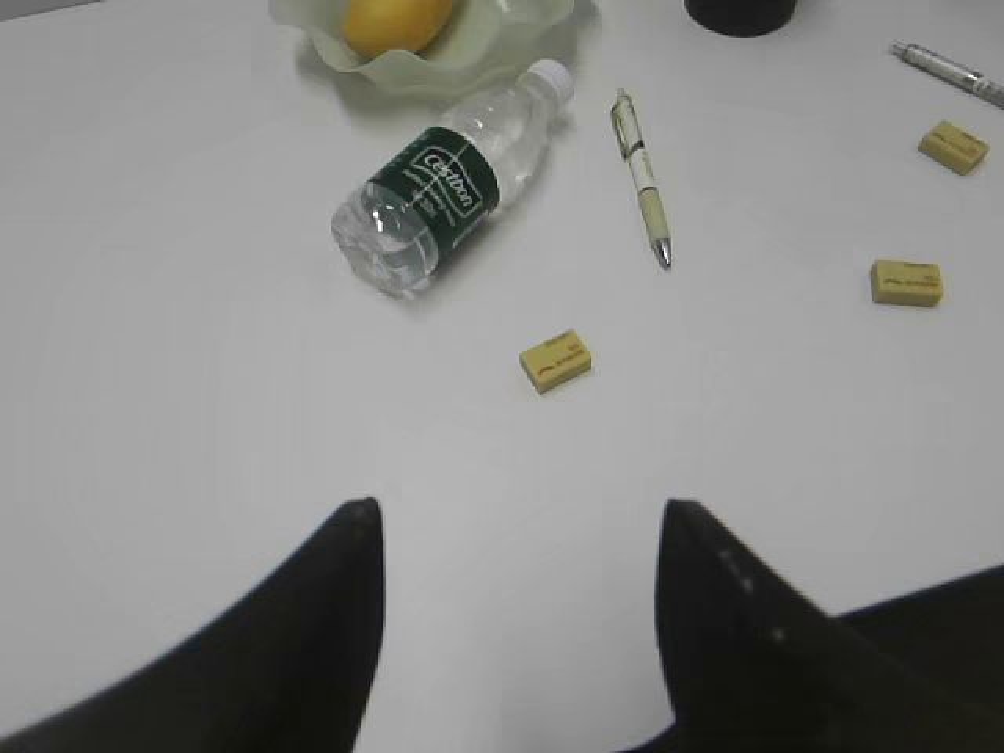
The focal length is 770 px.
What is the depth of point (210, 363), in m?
0.41
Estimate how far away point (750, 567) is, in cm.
9.6
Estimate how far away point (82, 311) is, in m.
0.43
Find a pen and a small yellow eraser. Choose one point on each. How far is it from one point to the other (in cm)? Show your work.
Pen: at (625, 121), depth ≈ 48.7 cm
Small yellow eraser: at (559, 360), depth ≈ 39.2 cm
Offset across the image ≈ 15.6 cm
Depth offset = 48.7 − 39.2 = 9.5 cm
Straight-line distance = √(offset across the image² + depth offset²) = √(15.6² + 9.5²) = 18.3 cm
